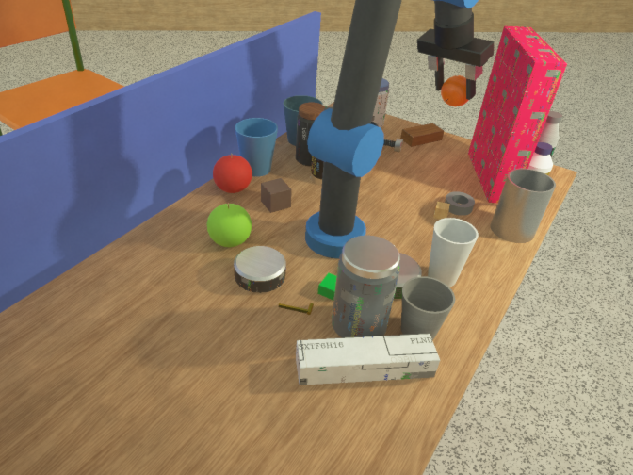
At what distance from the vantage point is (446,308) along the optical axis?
0.75 m

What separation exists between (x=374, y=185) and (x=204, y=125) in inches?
15.37

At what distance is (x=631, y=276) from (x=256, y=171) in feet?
5.09

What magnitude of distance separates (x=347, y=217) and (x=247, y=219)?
0.560 feet

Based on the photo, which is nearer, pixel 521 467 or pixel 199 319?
pixel 199 319

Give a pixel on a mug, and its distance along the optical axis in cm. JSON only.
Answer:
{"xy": [522, 204], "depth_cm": 92.3}

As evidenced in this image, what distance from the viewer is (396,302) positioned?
2.723ft

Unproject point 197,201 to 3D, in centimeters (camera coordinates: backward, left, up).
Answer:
(-101.0, 23.7, 7.2)

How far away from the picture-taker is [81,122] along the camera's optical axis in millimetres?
840

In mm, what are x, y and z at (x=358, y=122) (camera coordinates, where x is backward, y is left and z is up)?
(-771, -62, 170)

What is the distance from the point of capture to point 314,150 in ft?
2.67

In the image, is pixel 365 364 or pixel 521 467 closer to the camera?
pixel 365 364

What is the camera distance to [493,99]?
1.08 meters

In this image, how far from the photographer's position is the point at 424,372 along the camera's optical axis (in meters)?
0.71

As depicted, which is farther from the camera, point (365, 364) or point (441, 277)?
point (441, 277)

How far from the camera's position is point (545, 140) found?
1062 millimetres

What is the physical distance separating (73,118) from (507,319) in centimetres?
144.1

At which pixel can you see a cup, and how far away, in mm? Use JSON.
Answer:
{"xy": [450, 253], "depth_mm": 810}

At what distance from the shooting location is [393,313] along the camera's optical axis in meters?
0.81
